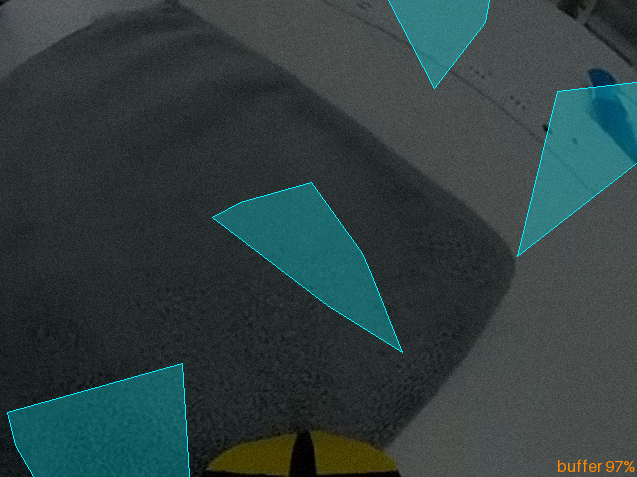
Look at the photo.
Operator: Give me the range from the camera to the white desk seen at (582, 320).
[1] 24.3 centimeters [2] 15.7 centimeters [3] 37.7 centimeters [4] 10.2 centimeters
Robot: [2]
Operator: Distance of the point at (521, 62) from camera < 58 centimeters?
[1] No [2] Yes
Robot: [2]
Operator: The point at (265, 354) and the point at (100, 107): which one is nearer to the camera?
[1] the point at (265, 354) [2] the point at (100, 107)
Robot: [1]
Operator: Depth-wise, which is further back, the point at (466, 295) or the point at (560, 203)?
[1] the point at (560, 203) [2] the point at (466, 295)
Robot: [1]
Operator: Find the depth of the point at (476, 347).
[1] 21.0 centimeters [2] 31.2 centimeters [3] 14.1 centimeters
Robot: [3]
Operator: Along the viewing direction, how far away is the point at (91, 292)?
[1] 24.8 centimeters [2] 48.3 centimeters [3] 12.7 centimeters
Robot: [3]
